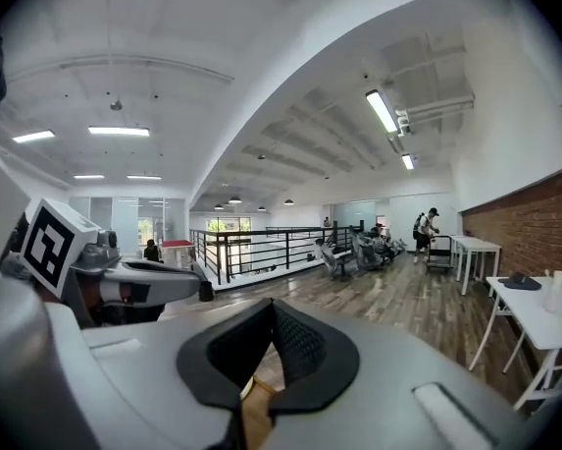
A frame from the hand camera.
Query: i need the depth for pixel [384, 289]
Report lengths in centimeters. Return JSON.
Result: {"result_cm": 213.2}
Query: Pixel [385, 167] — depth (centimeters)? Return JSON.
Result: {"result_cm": 474.4}
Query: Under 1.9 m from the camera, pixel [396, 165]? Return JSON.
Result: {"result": false}
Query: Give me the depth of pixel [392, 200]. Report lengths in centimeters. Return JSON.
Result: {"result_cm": 467.5}
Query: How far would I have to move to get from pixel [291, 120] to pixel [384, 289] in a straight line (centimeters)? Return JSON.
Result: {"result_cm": 385.3}
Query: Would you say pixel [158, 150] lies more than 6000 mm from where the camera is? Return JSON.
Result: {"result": false}
